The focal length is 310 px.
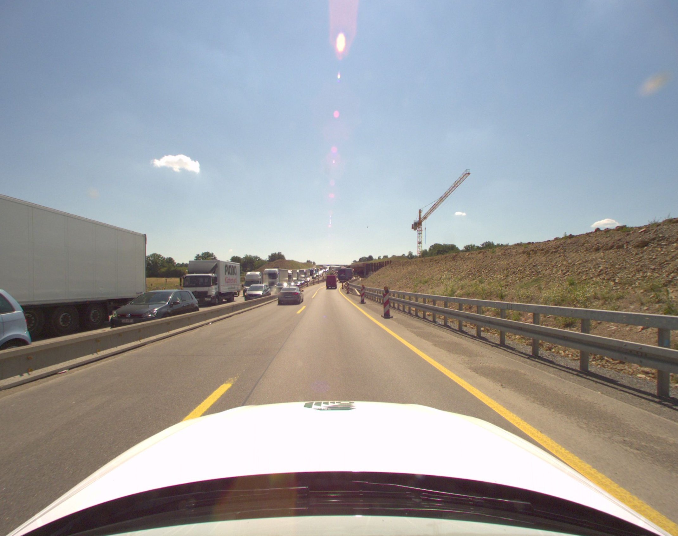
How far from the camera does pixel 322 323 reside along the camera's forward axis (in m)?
12.6

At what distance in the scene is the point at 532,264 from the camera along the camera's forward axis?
19.8 metres

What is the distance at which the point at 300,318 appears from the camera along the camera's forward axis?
1467 centimetres

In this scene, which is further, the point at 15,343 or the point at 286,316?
the point at 286,316

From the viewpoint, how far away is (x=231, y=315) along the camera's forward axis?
50.7 feet

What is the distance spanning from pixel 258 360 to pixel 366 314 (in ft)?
34.2

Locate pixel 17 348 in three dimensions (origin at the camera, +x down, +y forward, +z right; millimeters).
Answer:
(1279, 4625, -5149)

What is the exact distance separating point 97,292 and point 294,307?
12076mm

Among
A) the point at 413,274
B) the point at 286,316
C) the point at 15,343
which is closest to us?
the point at 15,343

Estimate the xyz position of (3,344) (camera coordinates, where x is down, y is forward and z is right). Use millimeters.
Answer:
(1312, 5046, -5873)

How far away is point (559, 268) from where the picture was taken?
1696cm

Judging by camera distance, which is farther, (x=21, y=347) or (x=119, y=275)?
(x=119, y=275)

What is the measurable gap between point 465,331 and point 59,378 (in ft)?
35.6

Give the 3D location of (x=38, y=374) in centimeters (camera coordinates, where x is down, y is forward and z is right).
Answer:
(178, 487, -508)

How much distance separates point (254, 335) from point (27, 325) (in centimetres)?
520

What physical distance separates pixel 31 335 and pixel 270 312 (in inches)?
477

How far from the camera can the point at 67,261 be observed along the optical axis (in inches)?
385

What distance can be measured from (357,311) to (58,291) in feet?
44.0

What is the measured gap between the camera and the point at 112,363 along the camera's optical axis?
5988 mm

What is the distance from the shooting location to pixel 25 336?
18.0 ft

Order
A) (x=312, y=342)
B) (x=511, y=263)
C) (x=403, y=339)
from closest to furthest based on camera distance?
(x=312, y=342)
(x=403, y=339)
(x=511, y=263)

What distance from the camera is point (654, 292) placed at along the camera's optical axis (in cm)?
1049

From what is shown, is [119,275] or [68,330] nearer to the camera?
[68,330]
